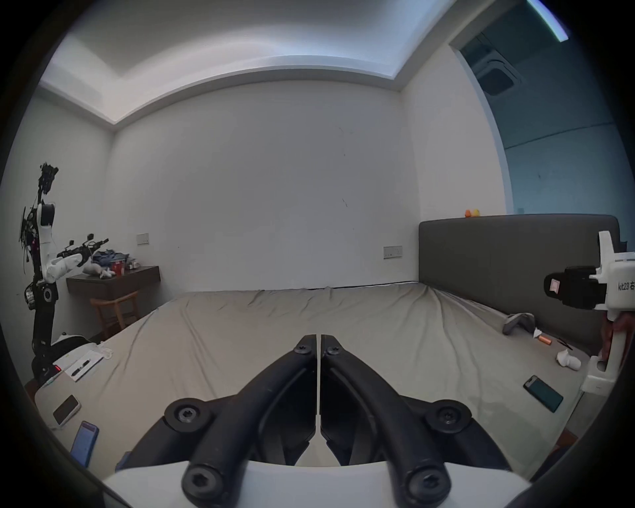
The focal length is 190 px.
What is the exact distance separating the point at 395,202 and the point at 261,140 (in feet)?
3.897

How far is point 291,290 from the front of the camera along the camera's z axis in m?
1.386

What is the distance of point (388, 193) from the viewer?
1.407 m

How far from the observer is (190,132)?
1159mm

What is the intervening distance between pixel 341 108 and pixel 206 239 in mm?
1556

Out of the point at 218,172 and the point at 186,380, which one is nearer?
the point at 186,380

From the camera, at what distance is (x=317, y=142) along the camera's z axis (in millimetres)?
1305

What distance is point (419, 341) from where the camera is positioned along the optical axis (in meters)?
0.610

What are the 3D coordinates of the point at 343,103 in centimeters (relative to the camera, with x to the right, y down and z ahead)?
(21.8, -131.8, 128.2)

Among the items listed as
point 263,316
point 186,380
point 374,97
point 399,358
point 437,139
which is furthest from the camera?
point 374,97

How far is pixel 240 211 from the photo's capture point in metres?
1.299

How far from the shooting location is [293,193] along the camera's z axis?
1.328 meters

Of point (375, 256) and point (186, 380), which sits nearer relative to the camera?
point (186, 380)

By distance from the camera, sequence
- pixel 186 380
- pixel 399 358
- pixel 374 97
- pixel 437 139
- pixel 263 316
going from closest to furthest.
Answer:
pixel 186 380, pixel 399 358, pixel 263 316, pixel 437 139, pixel 374 97

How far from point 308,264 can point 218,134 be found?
1.314 metres

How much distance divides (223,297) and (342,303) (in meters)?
0.824

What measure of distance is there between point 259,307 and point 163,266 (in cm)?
102.5

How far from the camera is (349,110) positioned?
4.252 feet

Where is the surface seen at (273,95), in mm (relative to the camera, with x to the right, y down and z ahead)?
(-382, -1375, 1209)

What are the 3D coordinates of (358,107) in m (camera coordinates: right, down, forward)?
(0.354, -1.298, 1.299)

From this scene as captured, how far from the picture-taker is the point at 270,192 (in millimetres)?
1310

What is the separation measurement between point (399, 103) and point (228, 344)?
2.271 m

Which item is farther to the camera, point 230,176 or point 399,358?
point 230,176
